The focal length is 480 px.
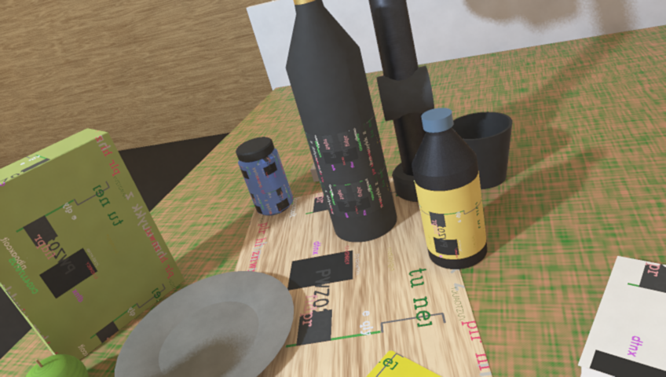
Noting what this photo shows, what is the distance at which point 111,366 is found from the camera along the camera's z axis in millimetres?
537

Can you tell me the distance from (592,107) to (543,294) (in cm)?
44.9

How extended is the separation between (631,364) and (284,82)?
1128 mm

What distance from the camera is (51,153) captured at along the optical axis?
1.710 feet

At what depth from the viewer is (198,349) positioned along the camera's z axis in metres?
0.52

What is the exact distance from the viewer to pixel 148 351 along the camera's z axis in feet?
1.74

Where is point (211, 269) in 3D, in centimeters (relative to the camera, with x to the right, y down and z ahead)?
(-16.6, 11.1, 65.3)

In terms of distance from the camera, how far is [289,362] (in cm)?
47.7

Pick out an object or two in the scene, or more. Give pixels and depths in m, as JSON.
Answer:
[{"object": "cup", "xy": [488, 147], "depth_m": 0.613}, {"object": "jar", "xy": [265, 176], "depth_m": 0.698}, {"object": "box", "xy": [79, 243], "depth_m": 0.537}, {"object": "plate", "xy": [211, 329], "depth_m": 0.541}]

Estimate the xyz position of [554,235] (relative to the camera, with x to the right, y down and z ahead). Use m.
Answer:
(0.251, 0.053, 0.542)

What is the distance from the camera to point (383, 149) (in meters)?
0.84

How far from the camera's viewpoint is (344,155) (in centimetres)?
55.9

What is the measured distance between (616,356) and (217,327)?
0.39 m

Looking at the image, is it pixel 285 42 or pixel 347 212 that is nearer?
pixel 347 212

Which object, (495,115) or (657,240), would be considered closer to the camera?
(657,240)

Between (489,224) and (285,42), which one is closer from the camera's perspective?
(489,224)

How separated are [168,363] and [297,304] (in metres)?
0.15

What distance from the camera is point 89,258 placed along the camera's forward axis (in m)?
0.55
